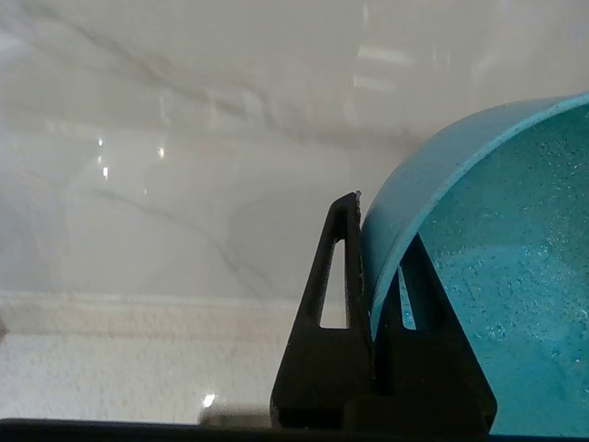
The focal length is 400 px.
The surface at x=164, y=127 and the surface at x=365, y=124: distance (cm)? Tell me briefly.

They're about 16.5 centimetres apart.

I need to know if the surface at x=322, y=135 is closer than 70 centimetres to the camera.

yes

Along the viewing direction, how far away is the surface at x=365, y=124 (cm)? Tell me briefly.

About 33.4 centimetres from the camera.

